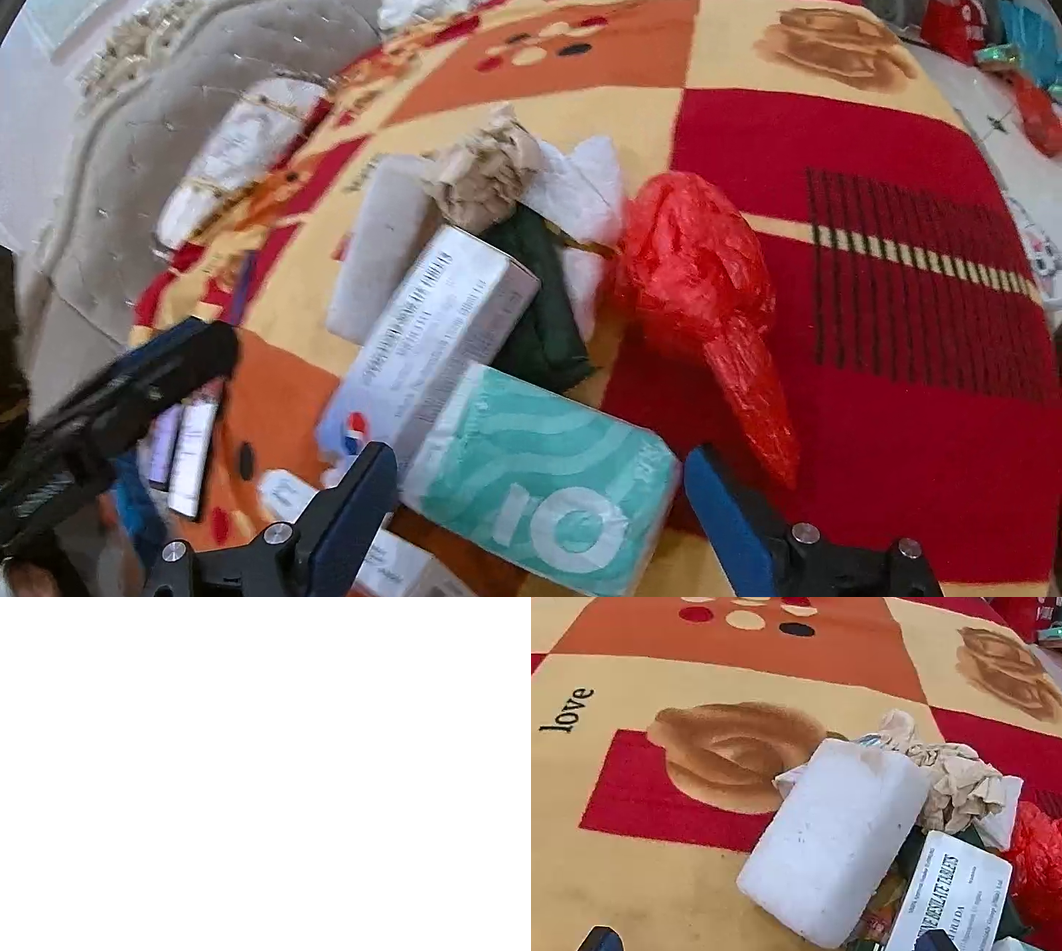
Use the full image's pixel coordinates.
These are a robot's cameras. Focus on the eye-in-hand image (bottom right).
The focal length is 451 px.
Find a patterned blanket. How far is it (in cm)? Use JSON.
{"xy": [629, 655], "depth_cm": 35.2}
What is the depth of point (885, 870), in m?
0.186
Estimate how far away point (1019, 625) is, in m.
1.798
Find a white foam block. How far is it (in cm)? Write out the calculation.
Location: (832, 844)
Endpoints: (778, 921), (880, 745)
Size in the image = √((880 − 778)² + (921 − 745)²) = 203 px
Physical size ≈ 8.8 cm
Depth = focal length × physical size / size in the image = 451 × 8.8 / 203 = 19.6 cm
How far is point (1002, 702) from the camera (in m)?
0.394
